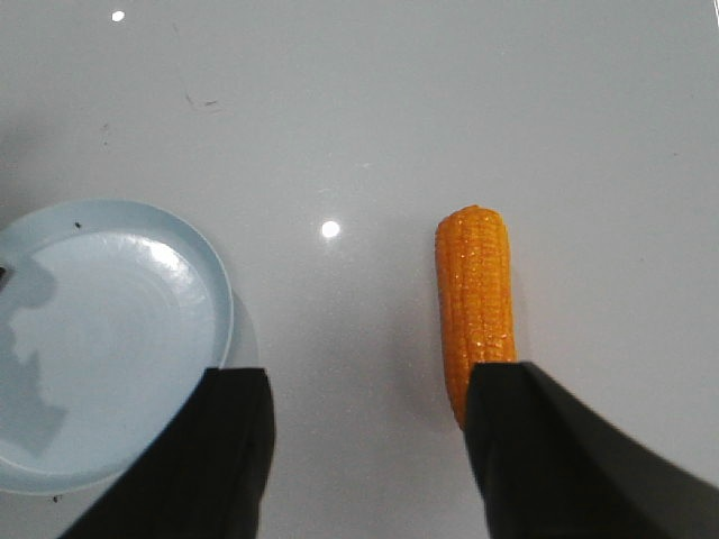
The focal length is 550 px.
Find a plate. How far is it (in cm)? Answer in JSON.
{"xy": [116, 294], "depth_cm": 39.4}
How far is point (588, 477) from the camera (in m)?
0.078
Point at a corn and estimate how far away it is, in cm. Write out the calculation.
Pixel: (473, 241)
Edges: (441, 318), (512, 313)
Apparent span = √((512 - 441)² + (318 - 313)²) = 71 px
Actual span ≈ 3.9 cm
Depth = focal length · actual span / apparent span = 550 · 3.9 / 71 = 30.2 cm
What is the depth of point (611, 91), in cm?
40.9
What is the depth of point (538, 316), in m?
0.340
